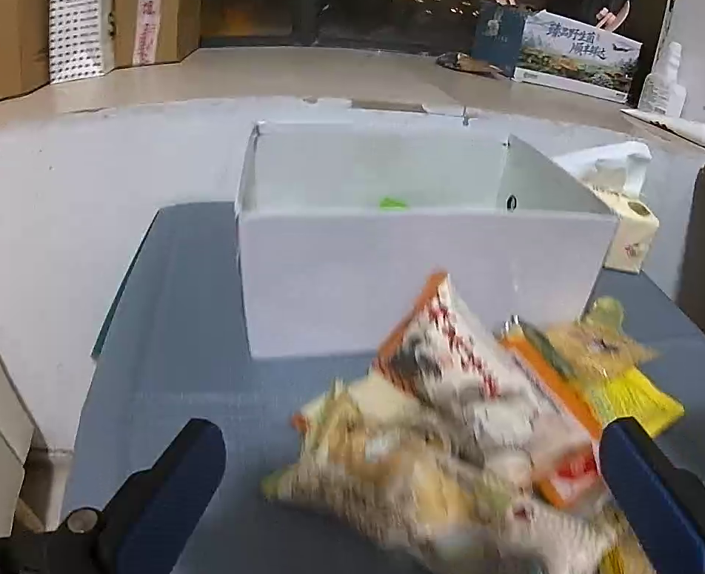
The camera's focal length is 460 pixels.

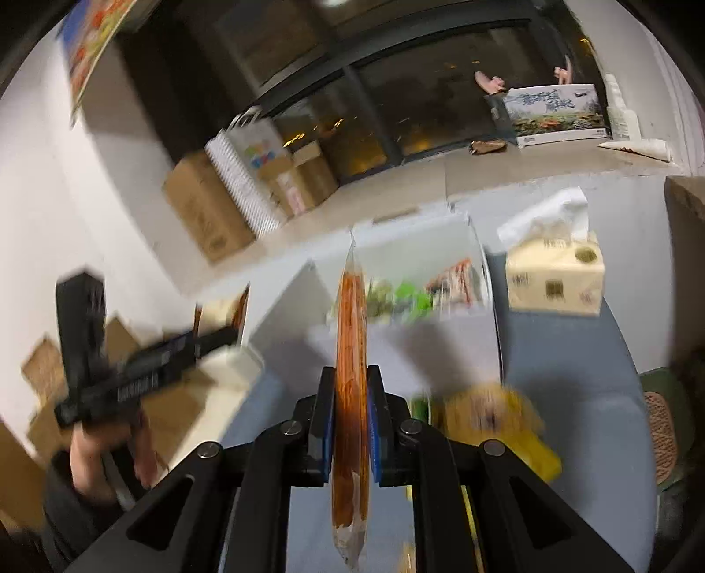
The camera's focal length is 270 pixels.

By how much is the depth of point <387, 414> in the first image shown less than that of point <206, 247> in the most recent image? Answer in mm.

644 millimetres

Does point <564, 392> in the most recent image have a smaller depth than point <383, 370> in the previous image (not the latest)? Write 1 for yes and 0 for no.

1

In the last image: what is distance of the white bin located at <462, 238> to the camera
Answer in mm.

About 359 millimetres

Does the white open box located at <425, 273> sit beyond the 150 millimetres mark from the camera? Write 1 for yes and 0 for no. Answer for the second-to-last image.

1

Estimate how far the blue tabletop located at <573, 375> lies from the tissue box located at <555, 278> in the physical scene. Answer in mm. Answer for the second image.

About 113 millimetres

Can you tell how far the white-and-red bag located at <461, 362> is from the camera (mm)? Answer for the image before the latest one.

About 265 millimetres

